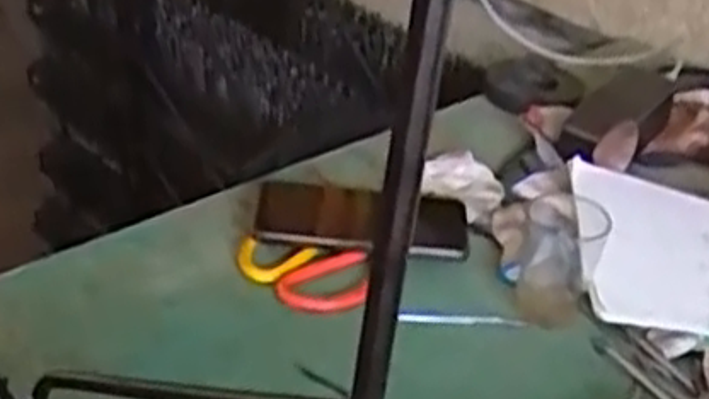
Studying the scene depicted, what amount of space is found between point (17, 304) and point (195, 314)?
0.398ft

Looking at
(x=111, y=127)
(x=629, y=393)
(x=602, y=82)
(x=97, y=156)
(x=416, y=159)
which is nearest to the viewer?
(x=416, y=159)

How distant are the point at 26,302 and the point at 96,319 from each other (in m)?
0.05

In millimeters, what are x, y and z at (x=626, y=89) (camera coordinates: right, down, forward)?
(256, -104, 1029)

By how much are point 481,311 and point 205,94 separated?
0.57 meters

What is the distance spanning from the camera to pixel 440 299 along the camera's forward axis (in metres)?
0.79

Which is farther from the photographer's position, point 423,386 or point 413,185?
point 423,386

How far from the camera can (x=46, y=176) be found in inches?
66.22

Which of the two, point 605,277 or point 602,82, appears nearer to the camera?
point 605,277

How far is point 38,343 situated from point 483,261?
0.34 metres

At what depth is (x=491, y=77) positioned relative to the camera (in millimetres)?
1134

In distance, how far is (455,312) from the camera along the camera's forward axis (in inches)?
30.90

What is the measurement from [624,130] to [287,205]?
0.994ft

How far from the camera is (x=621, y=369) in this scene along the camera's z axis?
29.60 inches

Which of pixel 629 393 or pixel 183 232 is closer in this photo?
pixel 629 393

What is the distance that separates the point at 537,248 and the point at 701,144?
0.31m

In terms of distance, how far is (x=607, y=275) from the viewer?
76.8cm

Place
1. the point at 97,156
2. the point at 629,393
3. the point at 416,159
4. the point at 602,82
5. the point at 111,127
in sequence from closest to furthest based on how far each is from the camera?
the point at 416,159
the point at 629,393
the point at 602,82
the point at 111,127
the point at 97,156

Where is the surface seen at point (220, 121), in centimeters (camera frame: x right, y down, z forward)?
(-16.0, -9.3, 130.3)

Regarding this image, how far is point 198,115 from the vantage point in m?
1.29

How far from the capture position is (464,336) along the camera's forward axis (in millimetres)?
771

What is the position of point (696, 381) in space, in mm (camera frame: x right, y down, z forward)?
(232, 123, 734)

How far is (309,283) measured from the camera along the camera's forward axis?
0.78 metres
